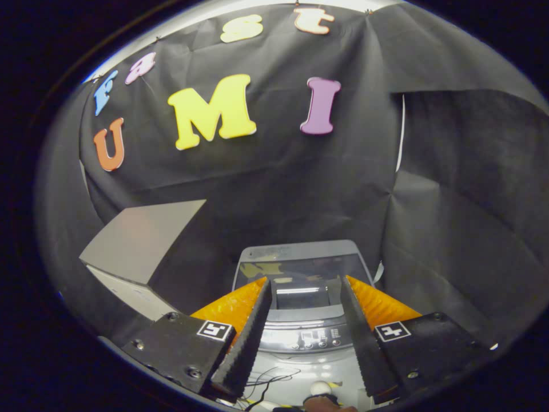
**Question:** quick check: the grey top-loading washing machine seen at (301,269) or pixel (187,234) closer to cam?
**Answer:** pixel (187,234)

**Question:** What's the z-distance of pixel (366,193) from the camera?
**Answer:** ~79.9 cm

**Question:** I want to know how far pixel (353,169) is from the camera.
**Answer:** ~78.2 cm

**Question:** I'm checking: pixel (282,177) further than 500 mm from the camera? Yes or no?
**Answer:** yes

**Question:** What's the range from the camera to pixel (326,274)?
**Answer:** ~49.8 cm

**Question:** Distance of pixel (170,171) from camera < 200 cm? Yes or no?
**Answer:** yes

